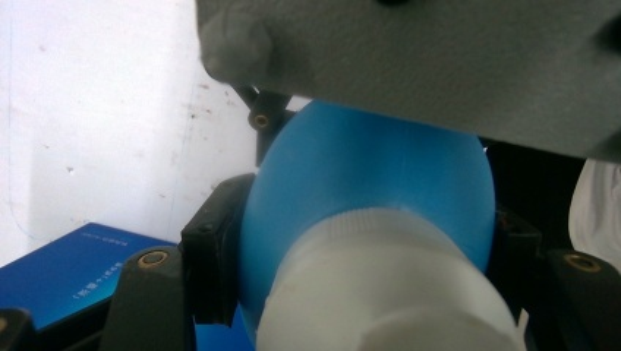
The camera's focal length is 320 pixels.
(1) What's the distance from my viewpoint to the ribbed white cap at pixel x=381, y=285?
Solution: 46 millimeters.
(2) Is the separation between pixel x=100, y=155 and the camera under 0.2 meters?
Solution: No.
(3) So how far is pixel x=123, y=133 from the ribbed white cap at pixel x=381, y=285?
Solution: 353 millimeters.
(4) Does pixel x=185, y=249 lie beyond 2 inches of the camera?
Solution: Yes.
